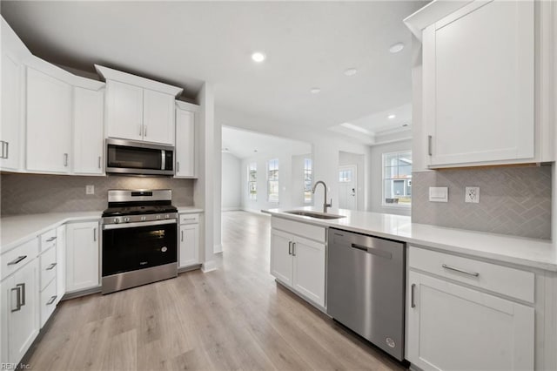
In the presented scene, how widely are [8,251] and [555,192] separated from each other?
3108 millimetres

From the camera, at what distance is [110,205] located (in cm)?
279

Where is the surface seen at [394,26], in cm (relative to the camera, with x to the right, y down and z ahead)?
(110, -150, 199)

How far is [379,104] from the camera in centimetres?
393

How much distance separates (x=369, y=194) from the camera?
755cm

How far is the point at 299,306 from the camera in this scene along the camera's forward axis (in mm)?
2150

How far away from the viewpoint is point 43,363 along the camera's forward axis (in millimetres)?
1435

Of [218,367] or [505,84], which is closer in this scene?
[505,84]

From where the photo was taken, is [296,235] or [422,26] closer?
[422,26]

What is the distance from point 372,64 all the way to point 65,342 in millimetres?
4036

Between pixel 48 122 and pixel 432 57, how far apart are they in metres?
3.56

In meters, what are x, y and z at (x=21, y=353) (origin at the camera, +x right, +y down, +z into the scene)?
(-1.64, 1.07, 1.35)

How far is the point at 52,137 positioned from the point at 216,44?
1.99 metres

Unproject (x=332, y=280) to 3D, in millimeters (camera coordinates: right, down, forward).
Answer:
(475, 833, 1847)

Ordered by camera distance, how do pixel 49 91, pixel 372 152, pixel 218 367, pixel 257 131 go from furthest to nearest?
pixel 372 152 > pixel 257 131 > pixel 49 91 > pixel 218 367

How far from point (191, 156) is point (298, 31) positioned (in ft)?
7.09

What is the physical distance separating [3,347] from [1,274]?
0.40m

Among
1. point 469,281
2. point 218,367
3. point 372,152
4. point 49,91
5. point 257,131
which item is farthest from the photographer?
point 372,152

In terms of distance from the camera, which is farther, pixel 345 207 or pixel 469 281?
pixel 345 207

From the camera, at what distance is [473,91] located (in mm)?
1321

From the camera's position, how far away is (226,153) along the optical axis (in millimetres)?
10750

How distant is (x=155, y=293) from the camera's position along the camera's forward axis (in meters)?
2.39

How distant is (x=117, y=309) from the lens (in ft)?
6.86
